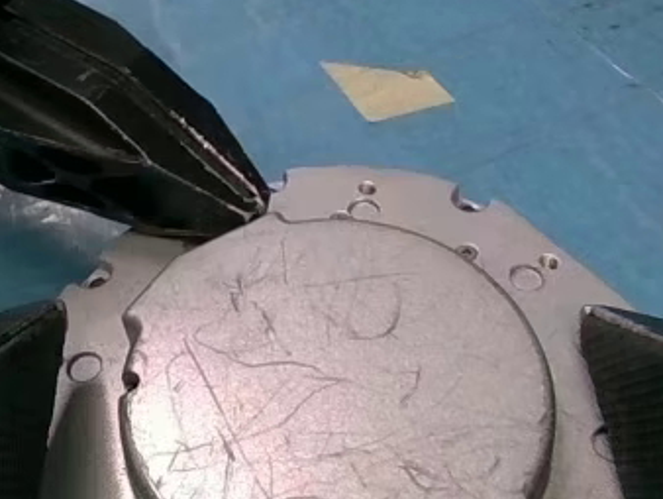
Q: Could you tell me how long the small pale scrap is in the real world? Roughly is fine. Don't use digits.
A: Three centimetres
Q: Estimate how far from the lens the small pale scrap is. Roughly is fine. Don't use digits.
A: Twenty centimetres
